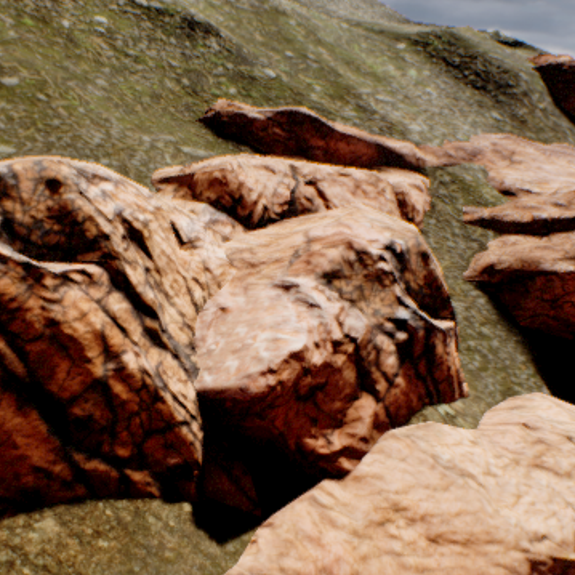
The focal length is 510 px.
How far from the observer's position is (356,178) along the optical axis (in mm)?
36050

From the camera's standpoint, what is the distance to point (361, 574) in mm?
16032

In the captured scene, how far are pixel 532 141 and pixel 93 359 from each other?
5700cm

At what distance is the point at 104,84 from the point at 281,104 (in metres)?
14.7

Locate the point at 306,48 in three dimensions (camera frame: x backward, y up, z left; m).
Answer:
(-57.04, 23.34, -1.36)

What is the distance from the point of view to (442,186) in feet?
145

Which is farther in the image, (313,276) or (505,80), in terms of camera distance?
(505,80)

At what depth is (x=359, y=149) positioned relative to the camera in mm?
41082

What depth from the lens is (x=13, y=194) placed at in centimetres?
1752

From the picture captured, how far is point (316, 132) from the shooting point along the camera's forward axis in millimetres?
40646

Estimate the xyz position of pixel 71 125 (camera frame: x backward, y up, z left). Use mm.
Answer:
(-31302, 9550, 13145)

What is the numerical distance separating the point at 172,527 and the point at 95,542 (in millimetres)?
2605

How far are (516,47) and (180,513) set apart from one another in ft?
301

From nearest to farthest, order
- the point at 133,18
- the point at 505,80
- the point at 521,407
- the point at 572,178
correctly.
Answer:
the point at 521,407 < the point at 133,18 < the point at 572,178 < the point at 505,80

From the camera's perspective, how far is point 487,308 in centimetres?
3451

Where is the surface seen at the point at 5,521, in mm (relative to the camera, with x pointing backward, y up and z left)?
(-13992, -7236, 8759)

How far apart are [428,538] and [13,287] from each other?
16180mm

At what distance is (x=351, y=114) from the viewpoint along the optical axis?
161 ft

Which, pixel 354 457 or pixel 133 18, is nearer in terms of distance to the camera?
pixel 354 457

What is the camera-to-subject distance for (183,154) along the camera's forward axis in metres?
35.0

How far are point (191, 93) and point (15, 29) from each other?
13098 millimetres

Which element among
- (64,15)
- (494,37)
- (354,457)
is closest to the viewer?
(354,457)
